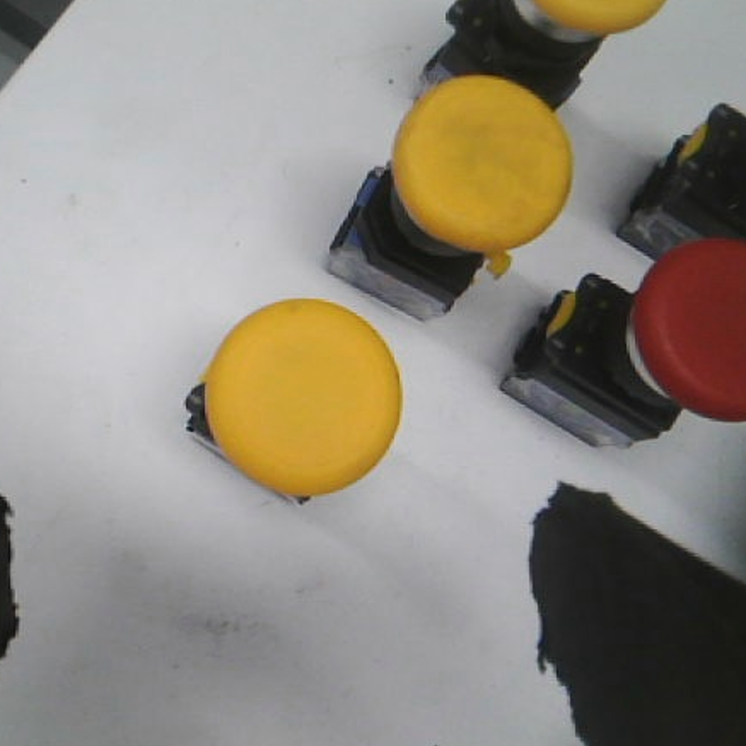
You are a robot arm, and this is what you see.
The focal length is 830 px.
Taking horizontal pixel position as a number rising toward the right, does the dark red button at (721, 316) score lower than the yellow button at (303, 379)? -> no
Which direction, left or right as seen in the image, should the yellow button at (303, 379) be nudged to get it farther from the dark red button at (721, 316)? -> left
